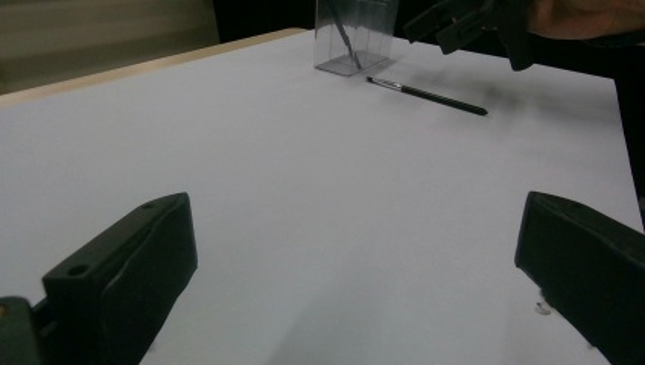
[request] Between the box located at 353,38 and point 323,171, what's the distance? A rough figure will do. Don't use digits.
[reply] nine inches
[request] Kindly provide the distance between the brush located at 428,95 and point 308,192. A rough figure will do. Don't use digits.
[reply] nine inches
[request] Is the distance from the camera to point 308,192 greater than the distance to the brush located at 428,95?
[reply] no
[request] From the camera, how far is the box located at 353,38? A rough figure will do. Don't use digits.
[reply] sixteen inches
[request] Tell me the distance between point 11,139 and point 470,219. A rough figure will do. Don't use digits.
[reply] fourteen inches
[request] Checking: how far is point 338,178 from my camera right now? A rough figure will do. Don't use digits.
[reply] ten inches
